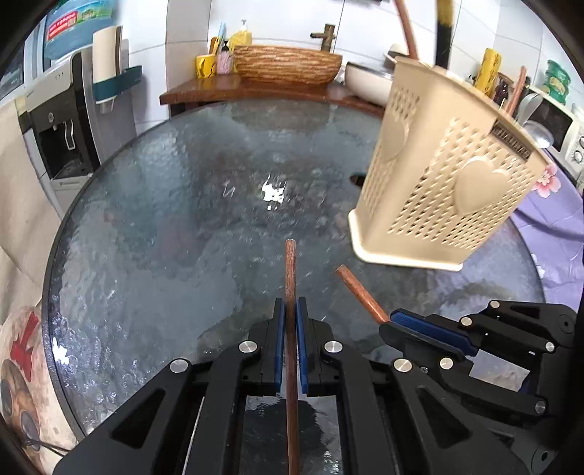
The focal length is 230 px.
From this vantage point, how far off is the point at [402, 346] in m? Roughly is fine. 0.11
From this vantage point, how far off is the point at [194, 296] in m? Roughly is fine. 0.15
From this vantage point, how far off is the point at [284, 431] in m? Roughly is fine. 0.10
